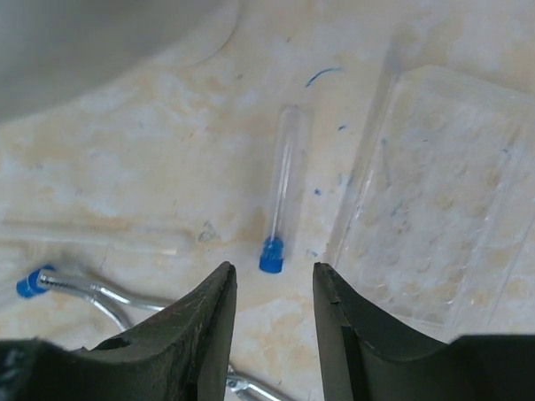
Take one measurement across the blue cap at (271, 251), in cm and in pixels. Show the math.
Physical size ~ 1.8 cm
Edges: (270, 273), (273, 238)
Apparent size = sqrt((273 - 270)**2 + (273 - 238)**2) = 35 px
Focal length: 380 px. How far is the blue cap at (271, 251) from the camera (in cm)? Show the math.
Depth = focal length * physical size / apparent size = 380 * 1.8 / 35 = 19.5 cm
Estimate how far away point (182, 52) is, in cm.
18.1
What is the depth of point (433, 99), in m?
0.194
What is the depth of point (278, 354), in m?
0.226
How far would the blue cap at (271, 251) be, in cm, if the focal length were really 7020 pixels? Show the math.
Depth = focal length * physical size / apparent size = 7020 * 1.8 / 35 = 361.0 cm
